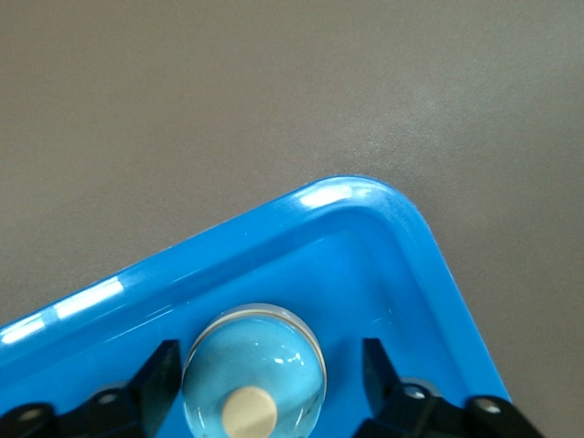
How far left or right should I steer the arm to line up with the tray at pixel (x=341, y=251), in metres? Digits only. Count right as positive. 0.034
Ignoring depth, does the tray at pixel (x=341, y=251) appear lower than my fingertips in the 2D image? no
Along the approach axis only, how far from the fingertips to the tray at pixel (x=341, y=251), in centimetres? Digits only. 1.4
